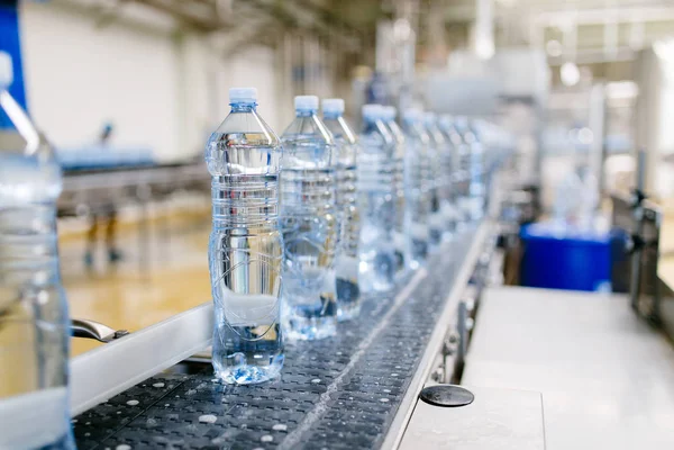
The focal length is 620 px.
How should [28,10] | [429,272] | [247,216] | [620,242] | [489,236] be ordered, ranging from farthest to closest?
1. [28,10]
2. [489,236]
3. [620,242]
4. [429,272]
5. [247,216]

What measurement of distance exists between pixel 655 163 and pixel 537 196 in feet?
3.03

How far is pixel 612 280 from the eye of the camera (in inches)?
101

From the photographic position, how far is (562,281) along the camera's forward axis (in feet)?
11.8

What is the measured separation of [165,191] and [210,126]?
11.9ft

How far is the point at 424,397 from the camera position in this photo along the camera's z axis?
96 cm

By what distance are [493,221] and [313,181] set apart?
2.14 metres

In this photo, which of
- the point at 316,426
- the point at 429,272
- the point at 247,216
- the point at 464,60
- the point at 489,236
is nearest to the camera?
the point at 316,426

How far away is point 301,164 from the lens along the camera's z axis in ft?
4.24

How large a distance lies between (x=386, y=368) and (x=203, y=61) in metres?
9.73

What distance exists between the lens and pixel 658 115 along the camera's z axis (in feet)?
16.0

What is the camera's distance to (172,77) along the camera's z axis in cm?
960

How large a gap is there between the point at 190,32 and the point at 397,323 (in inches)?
363

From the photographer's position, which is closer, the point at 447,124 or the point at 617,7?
the point at 447,124

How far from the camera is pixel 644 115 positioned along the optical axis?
16.3 feet

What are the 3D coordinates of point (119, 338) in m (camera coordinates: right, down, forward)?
(-0.33, 0.17, 0.96)

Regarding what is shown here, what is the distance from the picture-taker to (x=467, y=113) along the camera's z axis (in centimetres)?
428

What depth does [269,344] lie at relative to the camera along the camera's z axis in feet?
3.31

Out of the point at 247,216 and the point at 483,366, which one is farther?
the point at 483,366

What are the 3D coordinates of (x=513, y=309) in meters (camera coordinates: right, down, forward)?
(0.53, 0.25, 1.86)

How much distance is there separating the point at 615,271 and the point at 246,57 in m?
9.83

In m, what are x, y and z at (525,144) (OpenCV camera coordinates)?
(1.66, -0.71, 5.47)

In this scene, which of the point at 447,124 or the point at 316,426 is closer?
the point at 316,426
